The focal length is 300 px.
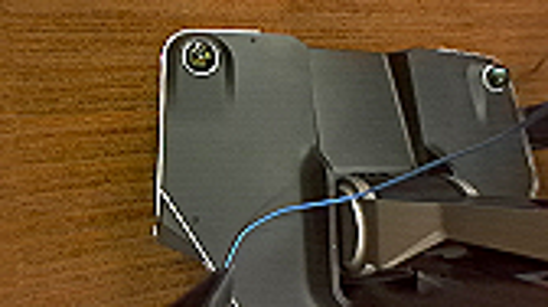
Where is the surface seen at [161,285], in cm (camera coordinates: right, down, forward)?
(-24.3, 28.6, 64.0)

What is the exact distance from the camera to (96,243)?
0.631 meters

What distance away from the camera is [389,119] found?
54.2 cm

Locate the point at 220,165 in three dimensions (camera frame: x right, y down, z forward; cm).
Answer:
(-7.5, 1.6, 41.6)

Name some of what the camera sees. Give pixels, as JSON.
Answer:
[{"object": "thin blue cable", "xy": [327, 204]}]

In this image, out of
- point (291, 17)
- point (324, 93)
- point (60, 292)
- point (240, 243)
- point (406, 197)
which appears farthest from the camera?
point (291, 17)

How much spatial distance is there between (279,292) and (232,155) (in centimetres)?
19.3

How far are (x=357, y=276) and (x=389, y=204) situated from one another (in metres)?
0.106

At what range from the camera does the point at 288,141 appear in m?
0.442

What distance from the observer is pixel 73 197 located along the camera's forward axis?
2.085ft

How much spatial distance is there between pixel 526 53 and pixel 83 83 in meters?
1.249

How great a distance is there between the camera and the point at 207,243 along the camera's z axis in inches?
15.30

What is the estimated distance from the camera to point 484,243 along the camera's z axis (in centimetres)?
23.1

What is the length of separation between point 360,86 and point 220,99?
0.872 ft

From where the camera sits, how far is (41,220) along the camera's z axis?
0.616 m

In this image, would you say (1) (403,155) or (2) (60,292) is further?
(2) (60,292)

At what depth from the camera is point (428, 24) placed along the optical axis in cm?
86.7

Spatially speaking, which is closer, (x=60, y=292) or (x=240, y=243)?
(x=240, y=243)
